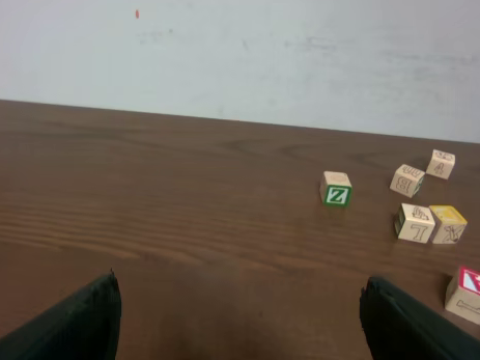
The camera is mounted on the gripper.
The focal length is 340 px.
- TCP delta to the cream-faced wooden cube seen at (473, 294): Right by 19.1 cm; down by 13.8 cm; forward by 13.3 cm
